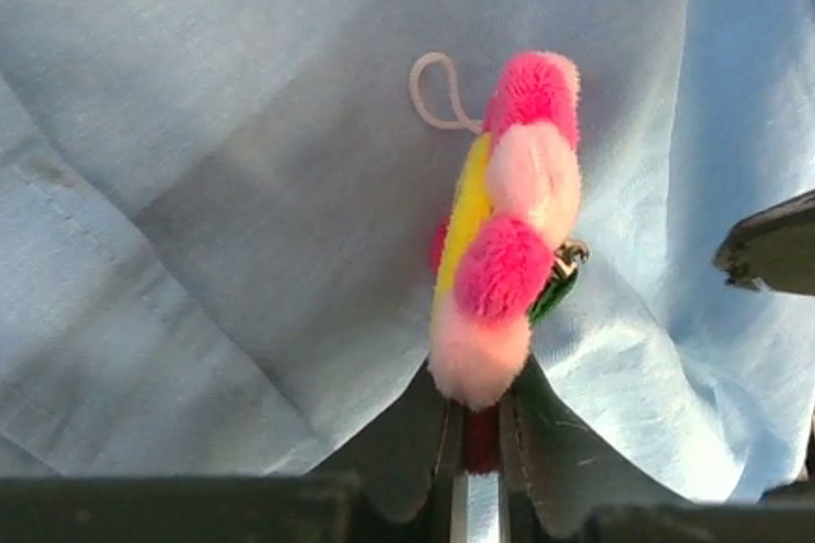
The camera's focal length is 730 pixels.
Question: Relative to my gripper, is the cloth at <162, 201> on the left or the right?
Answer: Left

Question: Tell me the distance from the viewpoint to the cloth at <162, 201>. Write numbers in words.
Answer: Four inches

